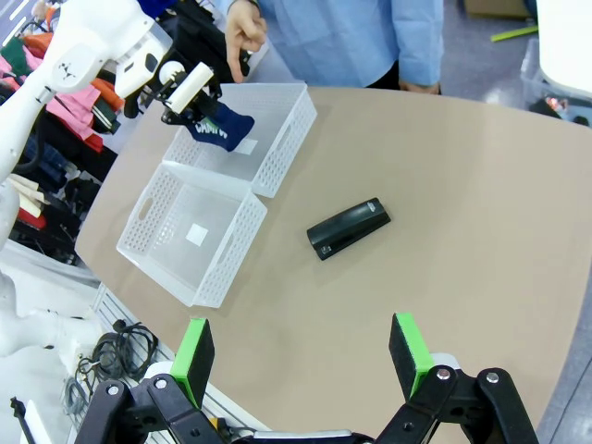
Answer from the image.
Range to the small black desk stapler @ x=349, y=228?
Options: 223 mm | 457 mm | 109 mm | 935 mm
457 mm
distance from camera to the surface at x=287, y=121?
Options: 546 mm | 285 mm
546 mm
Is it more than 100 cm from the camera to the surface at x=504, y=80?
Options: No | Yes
Yes
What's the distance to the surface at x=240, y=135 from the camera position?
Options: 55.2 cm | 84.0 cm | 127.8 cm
55.2 cm
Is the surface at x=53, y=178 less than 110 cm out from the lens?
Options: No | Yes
No
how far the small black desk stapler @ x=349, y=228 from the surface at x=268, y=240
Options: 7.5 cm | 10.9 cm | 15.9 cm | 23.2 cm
15.9 cm
